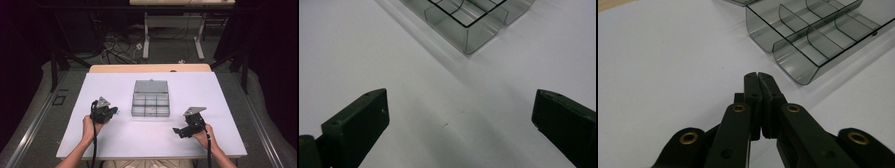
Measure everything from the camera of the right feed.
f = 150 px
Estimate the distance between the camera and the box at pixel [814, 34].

I'd say 20.1 centimeters.

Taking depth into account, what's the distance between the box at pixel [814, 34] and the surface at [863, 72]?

About 7.8 centimeters.

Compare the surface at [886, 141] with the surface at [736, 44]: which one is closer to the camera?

It looks like the surface at [886, 141] is nearer.

